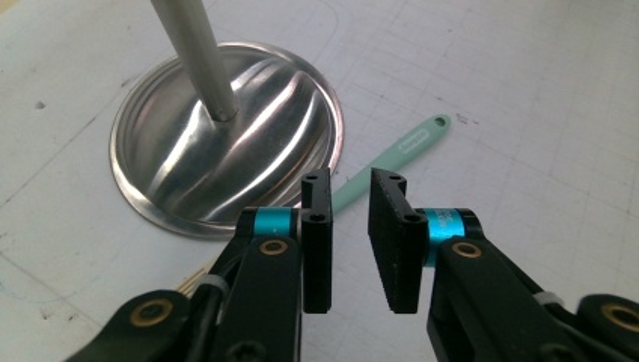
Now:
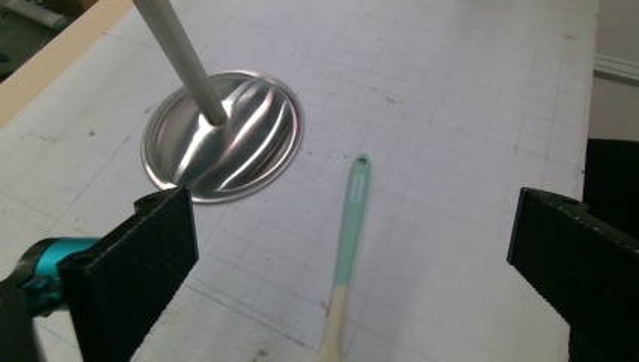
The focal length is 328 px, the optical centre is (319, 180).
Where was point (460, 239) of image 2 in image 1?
hidden
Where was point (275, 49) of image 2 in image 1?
[309, 21]
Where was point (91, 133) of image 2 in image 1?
[39, 105]
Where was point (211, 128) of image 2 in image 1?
[213, 124]
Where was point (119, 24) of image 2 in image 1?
out of view
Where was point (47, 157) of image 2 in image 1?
out of view
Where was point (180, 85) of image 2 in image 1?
[174, 54]
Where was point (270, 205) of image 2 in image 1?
hidden
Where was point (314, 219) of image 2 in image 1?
[349, 282]
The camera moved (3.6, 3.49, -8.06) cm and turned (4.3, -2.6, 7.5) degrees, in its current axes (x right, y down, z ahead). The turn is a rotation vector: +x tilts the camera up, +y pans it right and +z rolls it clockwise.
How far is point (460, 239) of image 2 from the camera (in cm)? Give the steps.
Match in image 1: hidden, so can't triangulate
Estimated depth ≈ 23.6 cm
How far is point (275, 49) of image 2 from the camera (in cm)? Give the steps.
Match in image 1: (309, 21)
Lens distortion: small
Corrected for the turn = (309, 21) rotated by (-4.3, 2.6, -7.5) degrees = (306, 52)
Parallax in x = 306 - 275 = 31 px
Pixels from centre = 306 - 319 = -13 px
Depth = (focal length * move right - pixels from centre * move ahead) / parallax = (328 * 3.6 - (-13) * (-8.06)) / 31 = (1180.8 - 104.78) / 31 = 1076.02 / 31 = 34.7 cm
